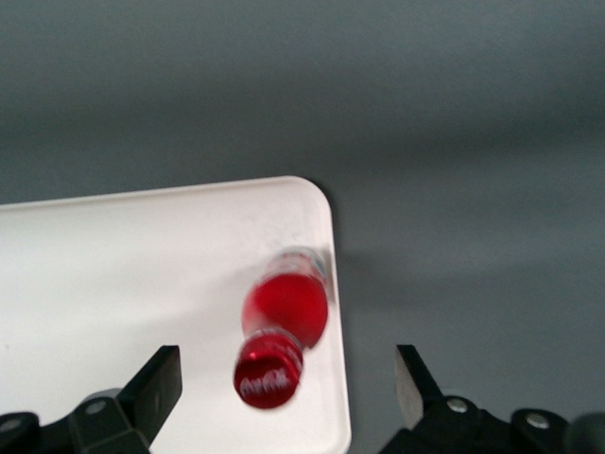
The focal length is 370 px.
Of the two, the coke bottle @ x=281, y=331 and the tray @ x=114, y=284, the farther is the tray.
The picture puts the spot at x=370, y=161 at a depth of thirty-two centimetres.
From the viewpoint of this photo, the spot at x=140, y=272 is thirty-two centimetres away.
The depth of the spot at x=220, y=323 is thirty-three centimetres.
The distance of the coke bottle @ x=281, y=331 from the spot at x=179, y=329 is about nineteen centimetres.
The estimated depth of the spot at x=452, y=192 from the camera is thirty-two centimetres.
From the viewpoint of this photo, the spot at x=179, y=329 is thirty-three centimetres away.
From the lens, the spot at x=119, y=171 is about thirty-one centimetres away.
